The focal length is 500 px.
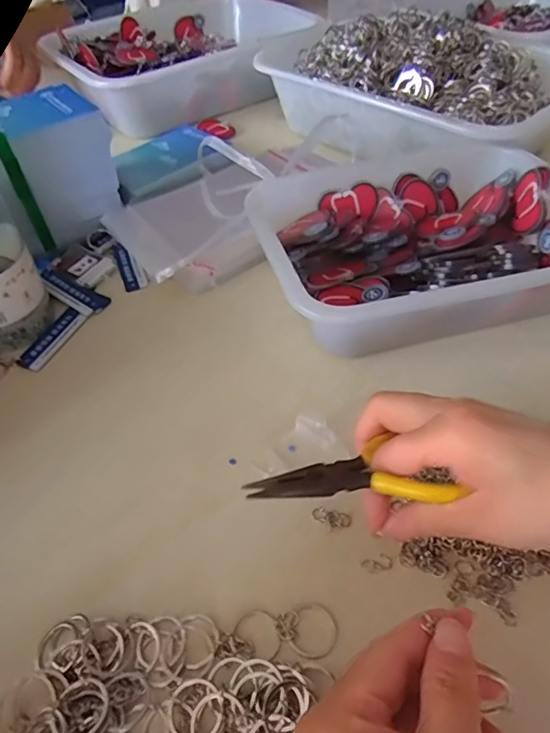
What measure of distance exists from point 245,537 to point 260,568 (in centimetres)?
1.9

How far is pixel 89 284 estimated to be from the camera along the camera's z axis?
1.417 ft

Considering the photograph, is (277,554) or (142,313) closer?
(277,554)

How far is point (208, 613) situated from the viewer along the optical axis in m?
0.253

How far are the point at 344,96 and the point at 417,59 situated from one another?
9.1 cm

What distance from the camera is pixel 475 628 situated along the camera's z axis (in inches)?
9.62

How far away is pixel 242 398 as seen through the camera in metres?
0.350

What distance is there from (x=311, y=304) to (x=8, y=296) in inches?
8.59

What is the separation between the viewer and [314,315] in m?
0.314

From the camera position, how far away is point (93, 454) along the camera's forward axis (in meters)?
0.321

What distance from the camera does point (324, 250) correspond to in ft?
1.360

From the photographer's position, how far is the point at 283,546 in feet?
0.905

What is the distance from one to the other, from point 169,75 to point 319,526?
1.760 feet

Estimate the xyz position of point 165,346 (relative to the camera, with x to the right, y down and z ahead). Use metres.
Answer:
(-0.085, -0.015, 0.389)

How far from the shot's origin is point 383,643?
187 millimetres

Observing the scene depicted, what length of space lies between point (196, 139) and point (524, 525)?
524mm

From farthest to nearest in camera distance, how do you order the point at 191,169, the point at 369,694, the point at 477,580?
the point at 191,169 → the point at 477,580 → the point at 369,694

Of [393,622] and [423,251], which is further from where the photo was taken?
[423,251]

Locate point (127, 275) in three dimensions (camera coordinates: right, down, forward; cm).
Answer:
(-13.0, -7.9, 44.2)

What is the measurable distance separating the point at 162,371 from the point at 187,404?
3.9 centimetres

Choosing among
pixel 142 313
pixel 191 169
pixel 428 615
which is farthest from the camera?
pixel 191 169

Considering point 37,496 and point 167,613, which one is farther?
point 37,496

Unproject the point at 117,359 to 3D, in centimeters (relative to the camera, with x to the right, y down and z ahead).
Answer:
(-11.9, -0.5, 38.0)
